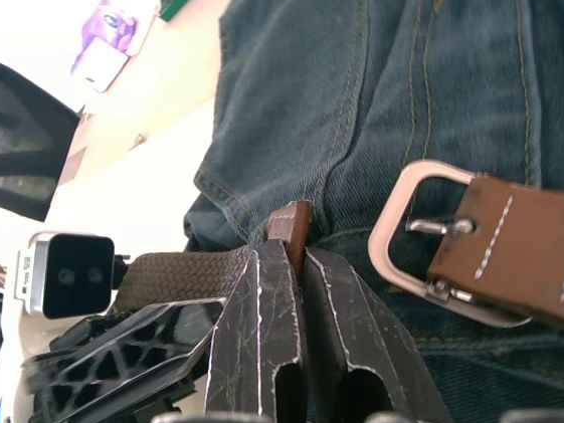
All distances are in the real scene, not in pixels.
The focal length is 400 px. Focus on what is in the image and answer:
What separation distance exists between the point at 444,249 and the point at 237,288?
60mm

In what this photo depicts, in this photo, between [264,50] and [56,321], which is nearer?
[56,321]

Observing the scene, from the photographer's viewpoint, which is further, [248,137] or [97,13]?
[97,13]

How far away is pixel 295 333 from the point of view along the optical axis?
64 millimetres

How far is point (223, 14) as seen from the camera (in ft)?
1.151

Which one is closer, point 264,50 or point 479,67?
point 479,67

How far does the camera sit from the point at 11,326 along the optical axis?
16.7 cm

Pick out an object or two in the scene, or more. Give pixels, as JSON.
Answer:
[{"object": "silver buckle", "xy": [418, 239]}]

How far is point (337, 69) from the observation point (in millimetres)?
203

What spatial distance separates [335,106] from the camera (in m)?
0.194

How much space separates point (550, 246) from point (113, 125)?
559mm

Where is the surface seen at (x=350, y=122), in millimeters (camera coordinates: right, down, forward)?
(31, -41, 181)

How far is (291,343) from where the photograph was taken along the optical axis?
0.202 ft

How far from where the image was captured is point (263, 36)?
0.267m

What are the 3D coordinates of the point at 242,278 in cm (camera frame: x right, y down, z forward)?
(-0.8, 1.3, 7.9)

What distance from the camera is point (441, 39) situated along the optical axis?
0.157 metres

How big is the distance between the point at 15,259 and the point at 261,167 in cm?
12.9

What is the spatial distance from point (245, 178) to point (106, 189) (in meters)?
0.290
